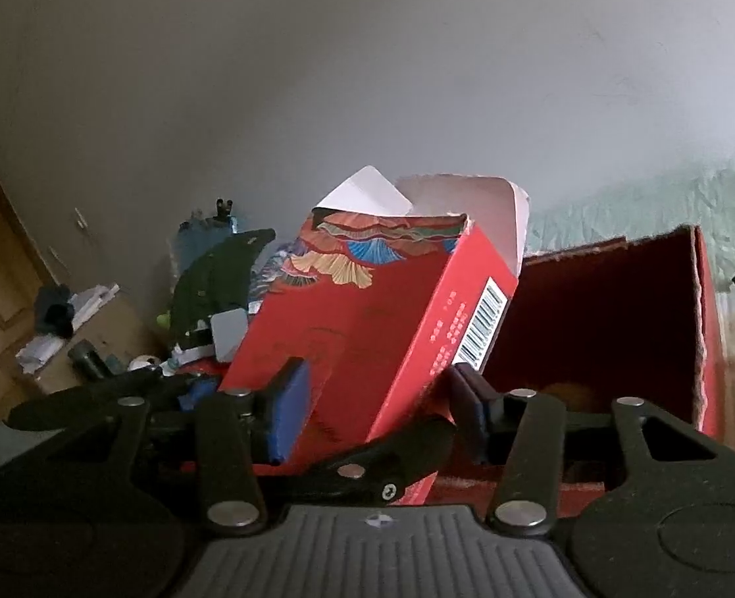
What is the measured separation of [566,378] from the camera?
0.38 m

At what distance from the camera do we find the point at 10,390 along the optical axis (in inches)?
76.94

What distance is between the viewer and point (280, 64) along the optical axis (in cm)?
76.8

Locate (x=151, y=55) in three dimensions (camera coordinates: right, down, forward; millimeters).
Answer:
(-483, -522, 910)

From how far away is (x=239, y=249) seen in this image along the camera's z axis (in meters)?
0.84

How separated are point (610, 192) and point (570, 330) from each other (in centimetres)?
37.3

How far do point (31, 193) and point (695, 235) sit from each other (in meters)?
2.33

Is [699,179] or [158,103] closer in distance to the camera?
[699,179]

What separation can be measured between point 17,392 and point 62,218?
3.264 ft

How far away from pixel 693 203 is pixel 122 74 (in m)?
1.19

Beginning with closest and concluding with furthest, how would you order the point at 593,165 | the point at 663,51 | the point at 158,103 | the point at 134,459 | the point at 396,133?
the point at 134,459 → the point at 663,51 → the point at 593,165 → the point at 396,133 → the point at 158,103

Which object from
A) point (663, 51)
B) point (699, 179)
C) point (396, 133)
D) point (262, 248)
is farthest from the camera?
point (262, 248)

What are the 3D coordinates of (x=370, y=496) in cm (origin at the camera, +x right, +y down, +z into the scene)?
(0.0, 4.8, 11.2)

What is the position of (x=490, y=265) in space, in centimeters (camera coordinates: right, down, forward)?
(3.9, -1.1, 15.3)

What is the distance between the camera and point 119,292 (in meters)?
1.22

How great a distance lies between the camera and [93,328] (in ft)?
3.70

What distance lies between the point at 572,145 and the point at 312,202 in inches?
19.86

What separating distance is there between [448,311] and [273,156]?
0.84m

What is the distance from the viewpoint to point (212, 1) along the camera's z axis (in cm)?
74.9

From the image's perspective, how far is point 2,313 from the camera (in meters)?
2.00

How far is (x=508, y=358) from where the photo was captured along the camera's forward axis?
39.6cm

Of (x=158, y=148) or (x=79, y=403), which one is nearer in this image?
(x=79, y=403)

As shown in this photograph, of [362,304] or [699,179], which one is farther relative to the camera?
[699,179]
